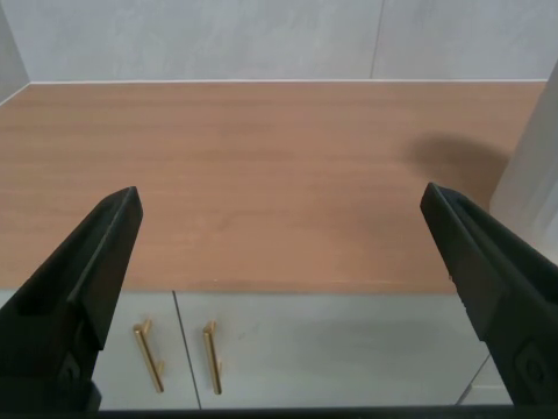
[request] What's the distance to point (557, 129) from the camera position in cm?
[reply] Roughly 37.7 cm.
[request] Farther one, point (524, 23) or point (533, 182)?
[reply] Point (524, 23) is the more distant one.
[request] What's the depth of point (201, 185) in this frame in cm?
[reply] It's roughly 53.1 cm from the lens.
